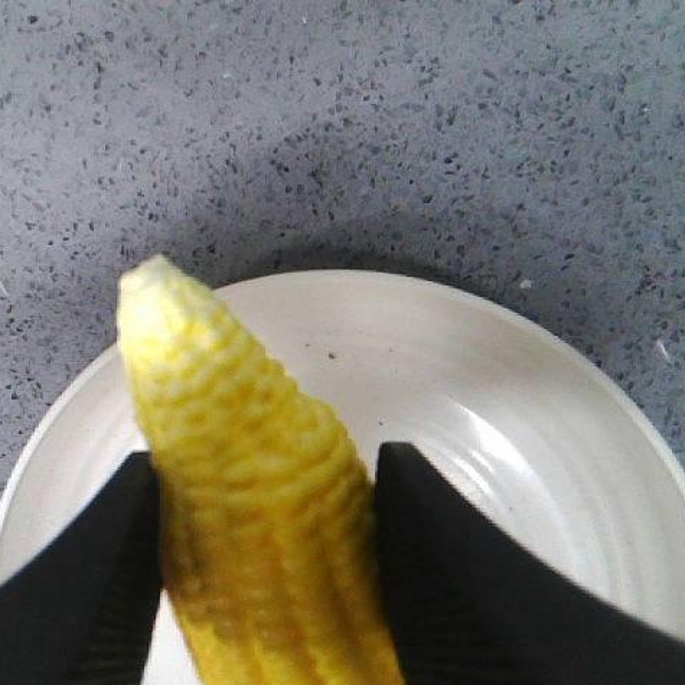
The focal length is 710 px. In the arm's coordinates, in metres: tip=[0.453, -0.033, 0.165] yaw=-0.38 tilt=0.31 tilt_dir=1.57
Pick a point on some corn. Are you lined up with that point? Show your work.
Corn: pixel (267, 515)
Going straight down, the gripper lands at: (270, 493)
Error right in the picture ≈ 0.001 m
Error up in the picture ≈ 0.003 m
Picture right, in the arm's axes = (cos(yaw), sin(yaw)) = (cos(-0.38), sin(-0.38)) = (0.929, -0.371)
Picture up, in the arm's axes = (-sin(yaw), cos(yaw)) = (0.371, 0.929)
Move = error right * picture right + error up * picture up = 0.001 * (0.929, -0.371) + 0.003 * (0.371, 0.929) = (0.002, 0.002) m
Goal = tip + move = (0.453, -0.033) + (0.002, 0.002) = (0.455, -0.031) m
Distance to move = sqrt(0.002^2 + 0.002^2) = 0.003 m
Lined up (within 0.02 m)? 0.003 < 0.02, so yes
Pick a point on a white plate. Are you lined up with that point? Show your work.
White plate: pixel (418, 361)
Going straight down, the gripper lands at: (270, 493)
Error right in the picture ≈ 0.033 m
Error up in the picture ≈ 0.011 m
Picture right, in the arm's axes = (cos(yaw), sin(yaw)) = (cos(-0.38), sin(-0.38)) = (0.929, -0.371)
Picture up, in the arm's axes = (-sin(yaw), cos(yaw)) = (0.371, 0.929)
Move = error right * picture right + error up * picture up = 0.033 * (0.929, -0.371) + 0.011 * (0.371, 0.929) = (0.035, -0.002) m
Goal = tip + move = (0.453, -0.033) + (0.035, -0.002) = (0.488, -0.035) m
Distance to move = sqrt(0.035^2 + (-0.002)^2) = 0.035 m
Lined up (within 0.02 m)? 0.035 >= 0.02, so no
